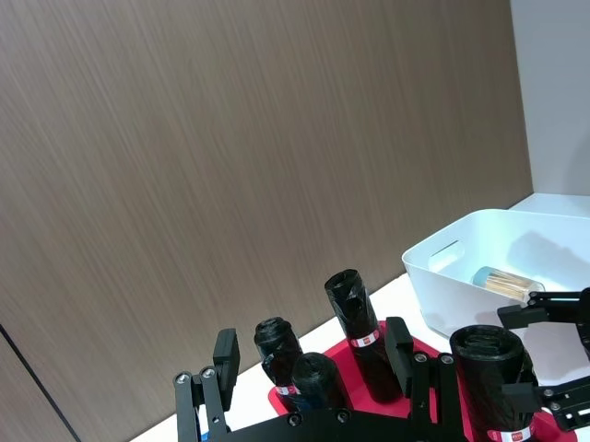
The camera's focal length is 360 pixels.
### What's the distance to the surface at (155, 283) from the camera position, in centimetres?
49.8

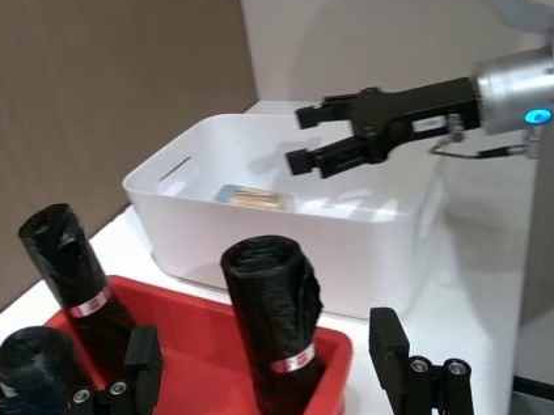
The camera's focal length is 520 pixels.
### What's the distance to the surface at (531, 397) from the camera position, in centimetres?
119.3

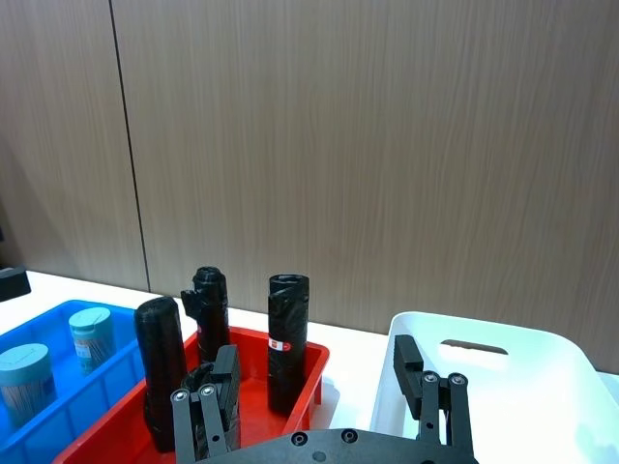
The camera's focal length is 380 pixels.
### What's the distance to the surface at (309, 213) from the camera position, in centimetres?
59.7

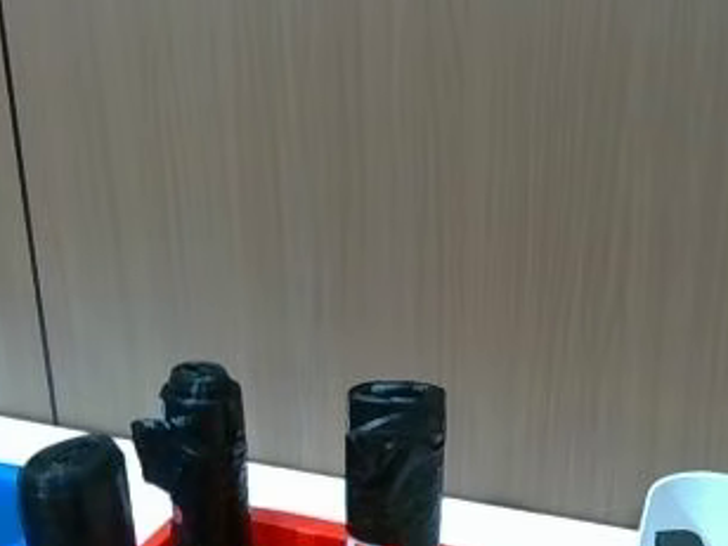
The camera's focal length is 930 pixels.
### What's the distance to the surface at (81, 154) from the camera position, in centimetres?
68.0

